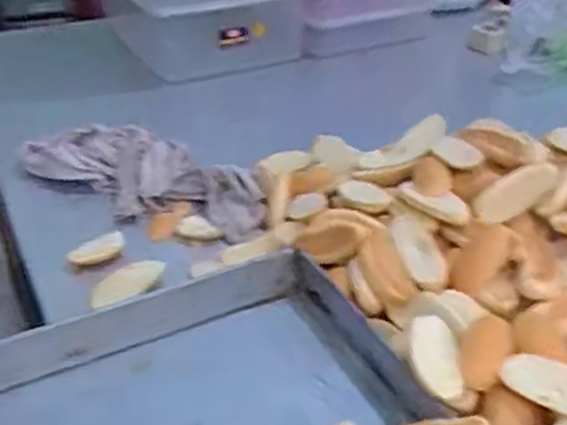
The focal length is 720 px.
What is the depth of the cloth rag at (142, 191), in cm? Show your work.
Edge pixels: (26, 142), (258, 232)
Physical size ≈ 30.7 cm
Size in the image = √((258 − 26)² + (232 − 142)²) = 249 px
Distance = focal length × physical size / size in the image = 720 × 30.7 / 249 = 88.8 cm
